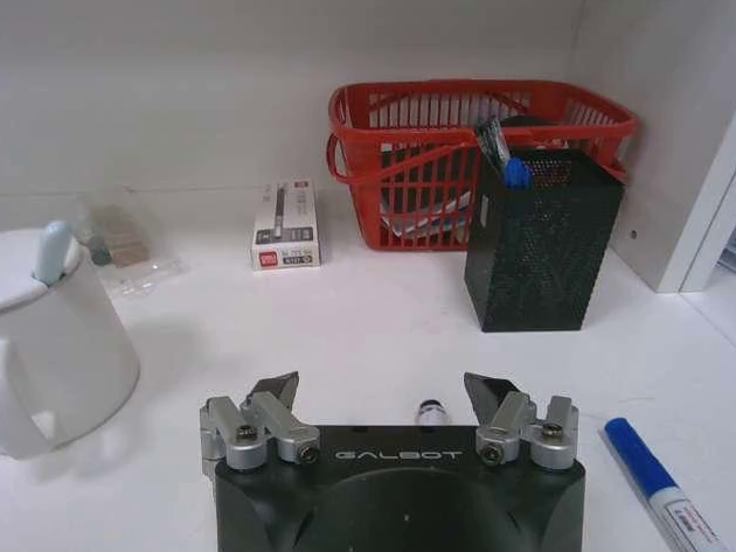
How much distance lies between the black pen at (430,409) and the spot at pixel (291,294), point to point? No need to be exact. Answer: ~154 mm
From this vantage point, how far off is the spot at pixel (291,294)? No need to be exact. Answer: About 365 mm from the camera.
Pick the nearer of the spot at pixel (166,181) and the black pen at (430,409). Answer: The closer one is the black pen at (430,409).
how about the spot at pixel (358,356), is it farther than 210 mm from the camera
Reply YES or NO. Answer: YES.
